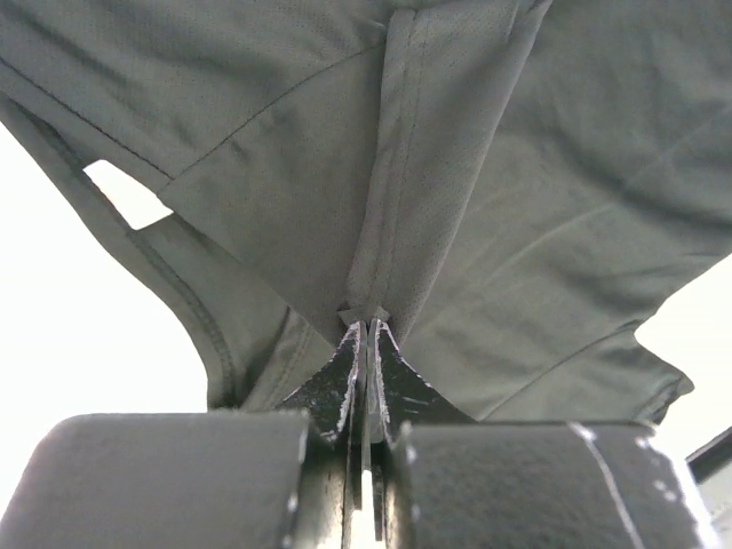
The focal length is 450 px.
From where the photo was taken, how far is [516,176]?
234 mm

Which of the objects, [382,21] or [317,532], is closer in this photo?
[317,532]

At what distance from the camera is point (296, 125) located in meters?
0.198

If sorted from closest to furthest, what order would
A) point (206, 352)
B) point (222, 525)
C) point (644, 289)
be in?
point (222, 525)
point (206, 352)
point (644, 289)

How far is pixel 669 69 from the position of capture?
0.244m

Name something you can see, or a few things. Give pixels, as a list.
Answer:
- fabric (480, 183)

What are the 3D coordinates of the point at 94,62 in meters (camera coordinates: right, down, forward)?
(-0.107, -0.083, 0.171)

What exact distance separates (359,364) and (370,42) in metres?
0.154

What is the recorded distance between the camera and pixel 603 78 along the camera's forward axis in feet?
0.768

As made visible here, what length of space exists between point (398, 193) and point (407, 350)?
9.0cm

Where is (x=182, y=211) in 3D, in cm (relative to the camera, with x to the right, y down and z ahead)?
(-8.2, -2.8, 19.4)

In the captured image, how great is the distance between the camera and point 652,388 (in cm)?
30.6

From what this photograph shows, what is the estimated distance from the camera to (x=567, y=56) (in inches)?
8.87

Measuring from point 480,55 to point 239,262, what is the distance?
0.142 meters

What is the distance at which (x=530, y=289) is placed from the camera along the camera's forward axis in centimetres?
25.6

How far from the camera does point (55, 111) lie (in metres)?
0.172

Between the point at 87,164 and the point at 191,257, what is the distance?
55 mm

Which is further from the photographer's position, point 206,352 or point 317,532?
point 206,352
